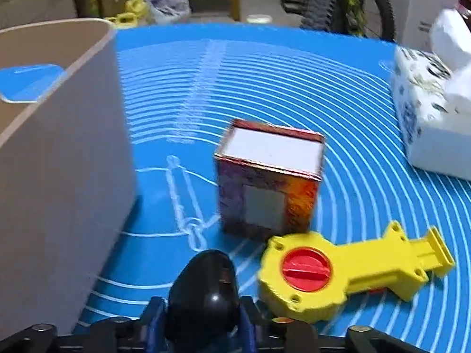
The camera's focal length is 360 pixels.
**Question:** How wide does the patterned cube box measure?
**Answer:** Roughly 53 millimetres.

**Question:** Quick one: depth of the blue worktop mat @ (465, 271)?
**Answer:** Roughly 179 millimetres.

